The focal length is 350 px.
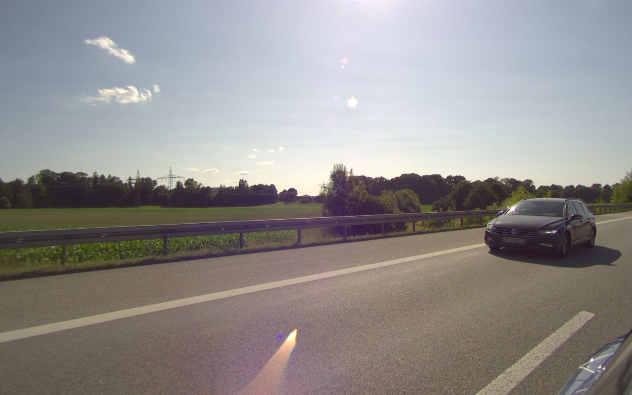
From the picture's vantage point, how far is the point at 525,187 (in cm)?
3151

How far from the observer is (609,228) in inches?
629

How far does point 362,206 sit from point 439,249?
111ft

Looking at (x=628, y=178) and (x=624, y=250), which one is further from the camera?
(x=628, y=178)

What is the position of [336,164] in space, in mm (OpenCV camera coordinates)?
(2562, -3892, 42271)

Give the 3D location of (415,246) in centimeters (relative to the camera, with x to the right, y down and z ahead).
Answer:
(282, 133, 981)

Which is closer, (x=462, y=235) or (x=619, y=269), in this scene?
(x=619, y=269)

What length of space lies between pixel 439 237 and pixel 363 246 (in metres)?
3.66

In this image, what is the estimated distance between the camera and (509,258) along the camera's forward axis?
8.21m

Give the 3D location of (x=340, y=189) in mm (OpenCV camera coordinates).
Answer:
(3029, -950, 41967)

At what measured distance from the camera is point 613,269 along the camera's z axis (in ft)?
23.1

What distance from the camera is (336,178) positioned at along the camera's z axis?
41.9 meters

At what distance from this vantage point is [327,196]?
43388 millimetres

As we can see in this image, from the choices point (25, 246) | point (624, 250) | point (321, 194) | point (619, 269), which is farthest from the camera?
point (321, 194)

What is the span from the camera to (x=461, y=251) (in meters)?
9.23

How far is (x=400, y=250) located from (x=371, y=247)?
88 cm

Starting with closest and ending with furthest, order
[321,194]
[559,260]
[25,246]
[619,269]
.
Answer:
[25,246], [619,269], [559,260], [321,194]

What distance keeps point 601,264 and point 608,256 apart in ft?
4.64

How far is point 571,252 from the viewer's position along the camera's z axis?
9.19 m

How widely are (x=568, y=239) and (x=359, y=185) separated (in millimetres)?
34526

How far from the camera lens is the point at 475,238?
463 inches

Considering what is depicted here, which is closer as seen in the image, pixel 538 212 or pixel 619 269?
pixel 619 269

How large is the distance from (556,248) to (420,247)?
3177mm
